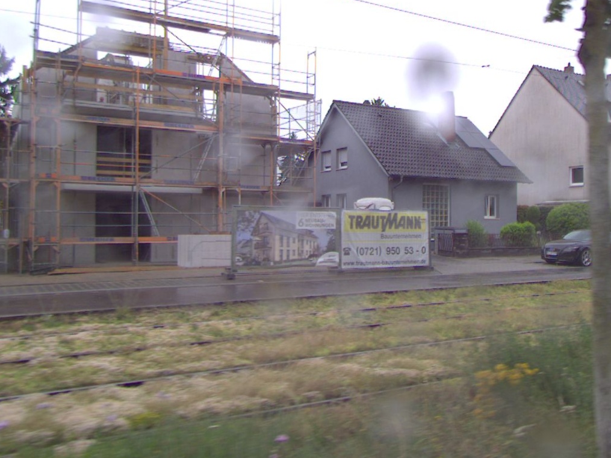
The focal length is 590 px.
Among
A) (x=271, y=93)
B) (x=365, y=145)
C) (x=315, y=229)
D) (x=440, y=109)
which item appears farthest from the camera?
(x=440, y=109)

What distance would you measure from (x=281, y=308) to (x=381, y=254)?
907 cm

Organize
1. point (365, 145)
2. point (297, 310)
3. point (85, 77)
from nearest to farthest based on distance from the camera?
1. point (297, 310)
2. point (85, 77)
3. point (365, 145)

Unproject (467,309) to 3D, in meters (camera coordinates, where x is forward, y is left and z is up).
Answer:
(9.96, -2.74, -1.30)

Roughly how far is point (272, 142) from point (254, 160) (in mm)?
1317

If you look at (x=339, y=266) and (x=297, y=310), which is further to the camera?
(x=339, y=266)

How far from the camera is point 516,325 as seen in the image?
29.0 ft

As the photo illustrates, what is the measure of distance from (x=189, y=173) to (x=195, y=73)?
12.5 feet

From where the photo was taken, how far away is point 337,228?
1811cm

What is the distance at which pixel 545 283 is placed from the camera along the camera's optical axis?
1382 cm

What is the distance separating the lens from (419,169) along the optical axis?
29.2 m

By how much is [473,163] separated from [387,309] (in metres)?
23.3

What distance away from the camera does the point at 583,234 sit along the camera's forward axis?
9.96 ft

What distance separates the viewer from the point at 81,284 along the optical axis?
14013 mm

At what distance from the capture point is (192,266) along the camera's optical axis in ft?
63.1

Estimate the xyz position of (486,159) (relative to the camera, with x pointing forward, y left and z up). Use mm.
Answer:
(32612, -10085, 3718)

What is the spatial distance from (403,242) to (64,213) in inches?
500

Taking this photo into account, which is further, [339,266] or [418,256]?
[418,256]

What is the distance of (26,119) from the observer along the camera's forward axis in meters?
21.3

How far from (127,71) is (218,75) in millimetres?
3377

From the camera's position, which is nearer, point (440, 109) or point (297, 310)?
point (297, 310)

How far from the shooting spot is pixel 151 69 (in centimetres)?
2206

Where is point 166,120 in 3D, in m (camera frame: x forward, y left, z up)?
(21.71, 5.06, 3.83)
